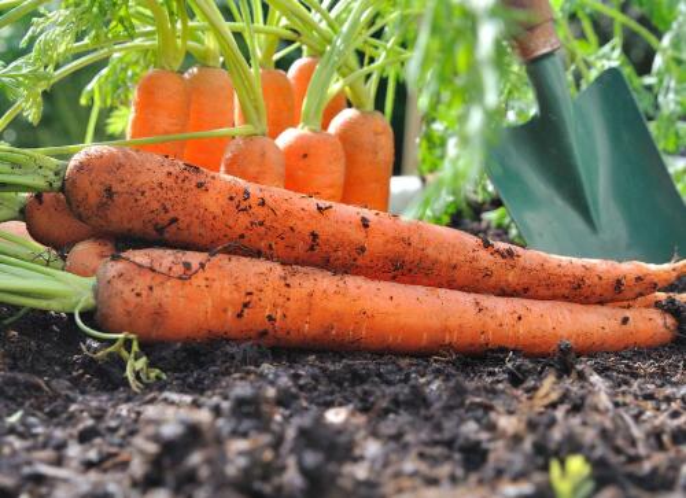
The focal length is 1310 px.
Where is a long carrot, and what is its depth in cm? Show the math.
Pixel: (327, 233)
Edge pixels: (47, 179), (683, 272)
Size in the image = √((683 − 47)² + (272 − 179)²) = 643 px
True size ≈ 20.5 cm
Depth = focal length × true size / size in the image = 1310 × 20.5 / 643 = 41.8 cm
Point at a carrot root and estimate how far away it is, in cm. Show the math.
Pixel: (347, 312)
Edge pixels: (100, 291), (672, 336)
Size in the image = √((672 − 100)² + (336 − 291)²) = 574 px
True size ≈ 17.9 cm
Depth = focal length × true size / size in the image = 1310 × 17.9 / 574 = 40.9 cm
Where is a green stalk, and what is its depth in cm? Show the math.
Pixel: (148, 139)
Edge pixels: (25, 150), (253, 128)
Size in the image = √((253 − 25)² + (150 − 128)²) = 229 px
True size ≈ 8.0 cm
Depth = focal length × true size / size in the image = 1310 × 8.0 / 229 = 45.8 cm
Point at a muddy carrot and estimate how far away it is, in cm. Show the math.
Pixel: (54, 221)
Edge pixels: (26, 202), (84, 239)
Size in the image = √((84 − 26)² + (239 − 202)²) = 69 px
True size ≈ 2.2 cm
Depth = focal length × true size / size in the image = 1310 × 2.2 / 69 = 41.8 cm
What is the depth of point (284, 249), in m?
0.416
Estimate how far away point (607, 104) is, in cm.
53.4
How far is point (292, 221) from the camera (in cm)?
41.4
